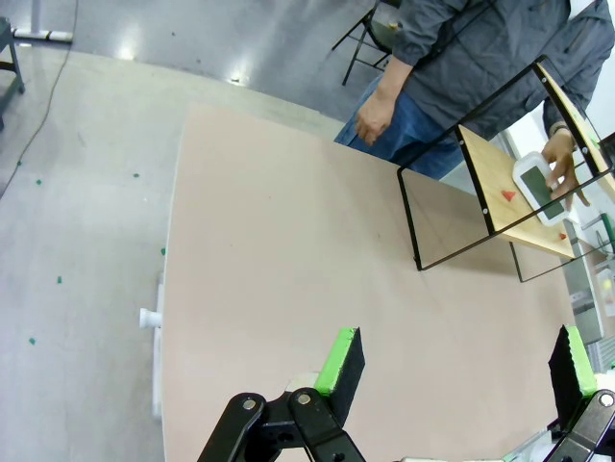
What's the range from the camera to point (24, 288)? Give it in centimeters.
About 81.6 centimeters.
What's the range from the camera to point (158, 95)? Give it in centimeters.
About 136.2 centimeters.
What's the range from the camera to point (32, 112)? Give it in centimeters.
About 99.0 centimeters.
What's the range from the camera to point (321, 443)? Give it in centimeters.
About 7.9 centimeters.
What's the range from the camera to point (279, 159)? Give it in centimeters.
About 59.3 centimeters.
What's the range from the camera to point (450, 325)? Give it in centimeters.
About 65.3 centimeters.
